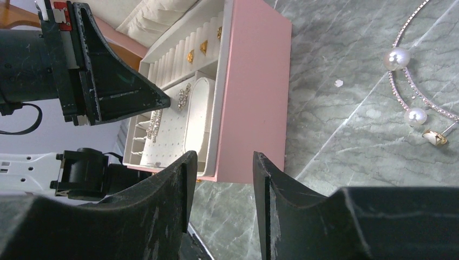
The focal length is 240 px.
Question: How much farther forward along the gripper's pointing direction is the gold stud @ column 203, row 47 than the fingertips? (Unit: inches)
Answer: About 5.5 in.

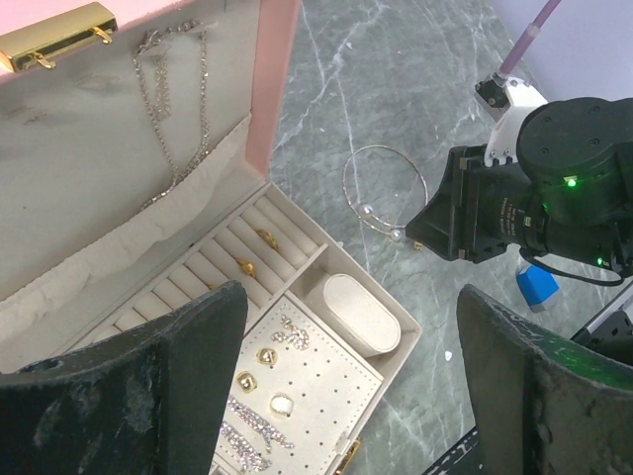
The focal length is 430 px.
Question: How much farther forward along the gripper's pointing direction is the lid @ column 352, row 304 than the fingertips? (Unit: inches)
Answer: About 3.2 in.

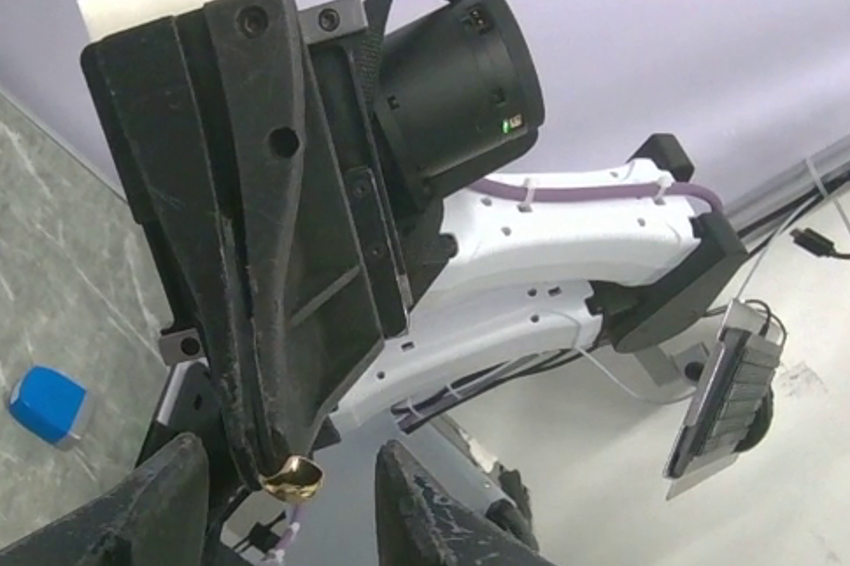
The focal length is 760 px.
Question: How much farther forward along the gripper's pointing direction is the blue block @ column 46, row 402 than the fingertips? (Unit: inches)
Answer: About 8.5 in.

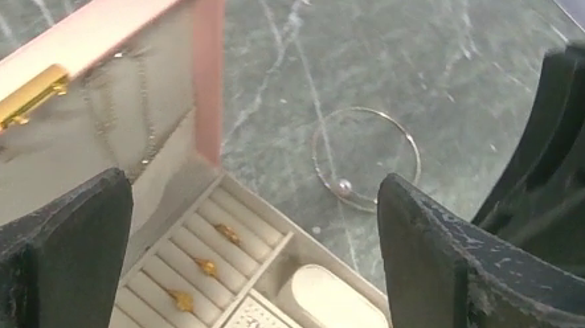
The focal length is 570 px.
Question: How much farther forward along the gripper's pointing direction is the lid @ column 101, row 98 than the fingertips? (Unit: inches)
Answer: About 3.9 in.

